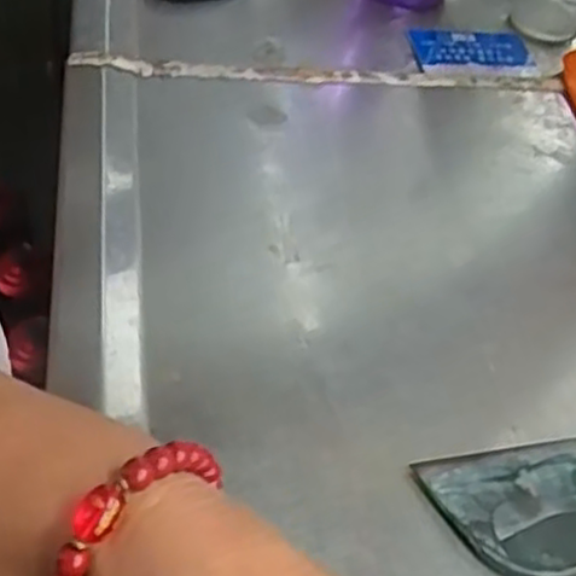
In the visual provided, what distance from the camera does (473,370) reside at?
32.18 inches

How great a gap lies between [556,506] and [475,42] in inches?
14.76

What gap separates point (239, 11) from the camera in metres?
0.628

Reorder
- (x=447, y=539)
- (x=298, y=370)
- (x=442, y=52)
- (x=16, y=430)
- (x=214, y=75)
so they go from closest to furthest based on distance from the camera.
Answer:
1. (x=16, y=430)
2. (x=447, y=539)
3. (x=214, y=75)
4. (x=442, y=52)
5. (x=298, y=370)

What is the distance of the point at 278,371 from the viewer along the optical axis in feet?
2.764

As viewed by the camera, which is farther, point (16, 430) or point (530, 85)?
point (530, 85)

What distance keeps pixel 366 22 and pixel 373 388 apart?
351 mm

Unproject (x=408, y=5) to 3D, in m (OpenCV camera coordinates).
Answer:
(0.089, -0.210, 0.653)

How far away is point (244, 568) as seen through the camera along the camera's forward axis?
0.188 metres

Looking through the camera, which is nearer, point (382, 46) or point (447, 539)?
point (447, 539)

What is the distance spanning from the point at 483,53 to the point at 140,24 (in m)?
0.245

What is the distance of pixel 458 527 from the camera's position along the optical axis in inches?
14.46

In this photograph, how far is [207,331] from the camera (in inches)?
32.50

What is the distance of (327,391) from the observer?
2.780ft

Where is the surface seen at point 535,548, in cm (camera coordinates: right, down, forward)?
(9.9, 10.5, 36.2)

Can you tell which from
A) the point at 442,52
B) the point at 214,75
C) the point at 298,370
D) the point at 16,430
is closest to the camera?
the point at 16,430

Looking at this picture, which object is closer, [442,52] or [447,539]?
[447,539]

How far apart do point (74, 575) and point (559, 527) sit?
0.239 m

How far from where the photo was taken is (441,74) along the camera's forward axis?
596mm

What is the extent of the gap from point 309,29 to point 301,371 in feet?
1.103

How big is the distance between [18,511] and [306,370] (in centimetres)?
64.0

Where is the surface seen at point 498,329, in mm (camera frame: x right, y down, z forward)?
(186, 36, 797)

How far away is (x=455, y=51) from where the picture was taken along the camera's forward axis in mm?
631
